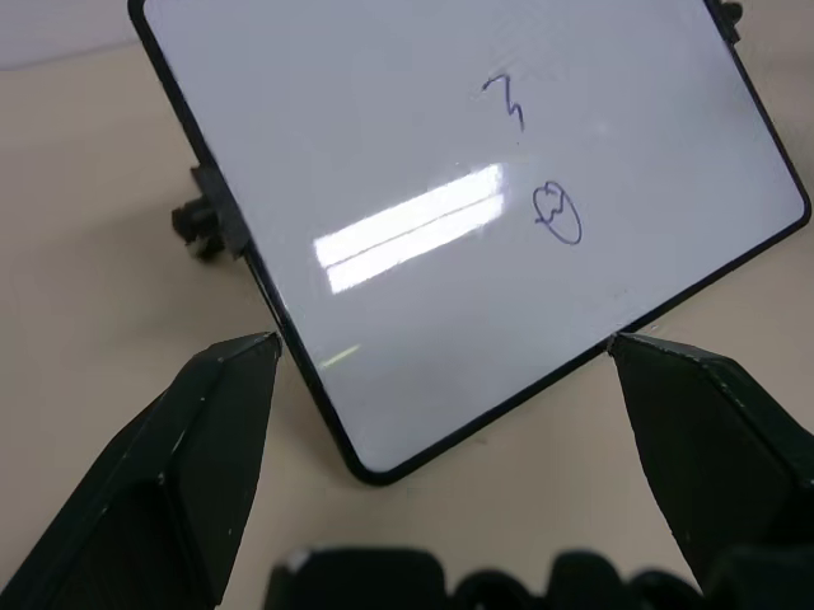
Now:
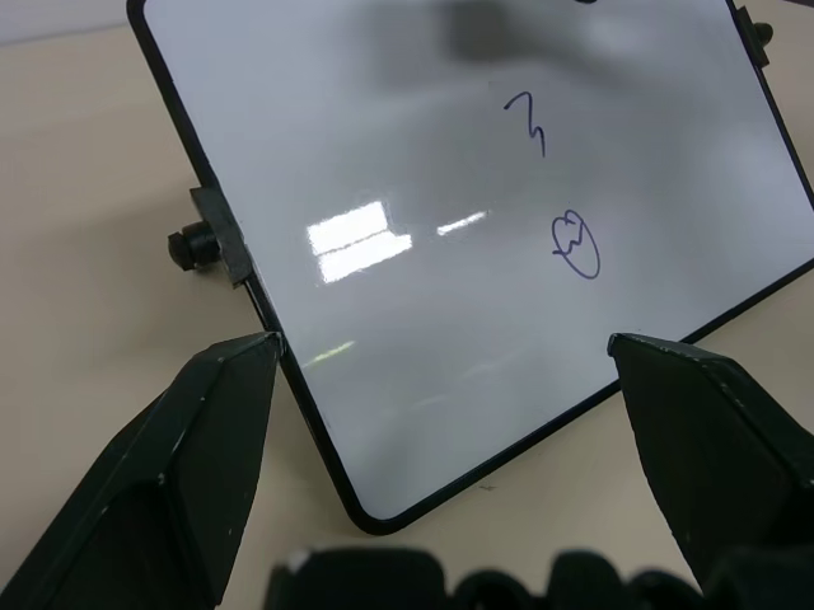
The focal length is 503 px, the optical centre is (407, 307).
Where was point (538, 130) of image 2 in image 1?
[516, 107]
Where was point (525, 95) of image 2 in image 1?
[503, 78]
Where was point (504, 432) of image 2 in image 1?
[495, 389]
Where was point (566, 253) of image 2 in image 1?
[548, 221]
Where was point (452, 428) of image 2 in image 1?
[444, 386]
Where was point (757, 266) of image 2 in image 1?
[738, 230]
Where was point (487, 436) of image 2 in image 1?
[479, 393]
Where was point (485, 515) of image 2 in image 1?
[480, 468]
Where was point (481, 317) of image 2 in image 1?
[468, 281]
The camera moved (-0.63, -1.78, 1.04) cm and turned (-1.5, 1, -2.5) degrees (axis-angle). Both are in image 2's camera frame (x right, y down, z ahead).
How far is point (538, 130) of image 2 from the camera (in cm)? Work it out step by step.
Same point in image 1: (516, 107)
Lens distortion: small
Corrected for the turn = (516, 107) rotated by (1.5, -1, 2.5) degrees = (517, 97)
Disparity in y = 97 - 130 = -33 px
Pixels from centre = 97 - 307 = -210 px
Depth = (focal length * move down - pixels from centre * move ahead) / disparity = (503 * (-1.78) - (-210) * 1.04) / (-33) = (-895.34 - (-218.4)) / (-33) = -676.94 / (-33) = 20.5 cm
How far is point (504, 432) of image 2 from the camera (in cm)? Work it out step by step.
Same point in image 1: (495, 389)
Lens distortion: small
Corrected for the turn = (495, 389) rotated by (1.5, -1, 2.5) degrees = (482, 379)
Disparity in y = 379 - 432 = -53 px
Pixels from centre = 379 - 307 = 72 px
Depth = (focal length * move down - pixels from centre * move ahead) / disparity = (503 * (-1.78) - 72 * 1.04) / (-53) = (-895.34 - 74.88) / (-53) = -970.22 / (-53) = 18.3 cm
